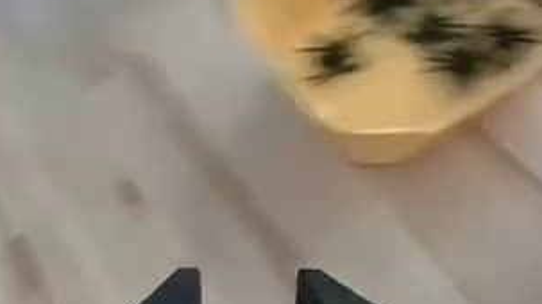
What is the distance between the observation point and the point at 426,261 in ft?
0.816

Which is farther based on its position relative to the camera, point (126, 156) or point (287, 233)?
point (126, 156)

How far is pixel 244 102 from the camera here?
29.3 cm

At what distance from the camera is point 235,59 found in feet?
0.995

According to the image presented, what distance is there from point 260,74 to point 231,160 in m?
0.047

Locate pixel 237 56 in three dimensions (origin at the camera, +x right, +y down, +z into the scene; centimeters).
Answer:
(-1.8, -4.9, 30.4)

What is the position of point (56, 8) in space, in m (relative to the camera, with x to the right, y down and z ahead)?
(-0.128, -0.086, 0.342)

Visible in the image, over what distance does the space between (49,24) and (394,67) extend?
199 millimetres

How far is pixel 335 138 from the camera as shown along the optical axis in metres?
0.256

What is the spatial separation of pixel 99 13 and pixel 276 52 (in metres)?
0.122

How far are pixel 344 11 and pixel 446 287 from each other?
13.8 cm

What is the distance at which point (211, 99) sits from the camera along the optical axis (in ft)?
0.975

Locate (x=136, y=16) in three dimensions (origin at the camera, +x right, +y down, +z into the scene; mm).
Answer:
(-76, -75, 327)

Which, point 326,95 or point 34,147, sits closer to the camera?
point 326,95

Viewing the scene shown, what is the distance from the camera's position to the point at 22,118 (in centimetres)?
31.6

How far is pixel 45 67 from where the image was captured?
12.85 inches

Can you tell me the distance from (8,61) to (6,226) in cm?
10.3

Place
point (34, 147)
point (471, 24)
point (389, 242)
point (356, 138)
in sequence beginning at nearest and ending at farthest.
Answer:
point (356, 138), point (389, 242), point (471, 24), point (34, 147)

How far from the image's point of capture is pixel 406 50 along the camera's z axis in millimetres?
281

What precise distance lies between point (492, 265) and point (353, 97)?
0.094 meters

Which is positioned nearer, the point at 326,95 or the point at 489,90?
the point at 489,90

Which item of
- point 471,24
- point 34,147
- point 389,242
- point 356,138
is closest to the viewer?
point 356,138

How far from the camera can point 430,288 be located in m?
0.244
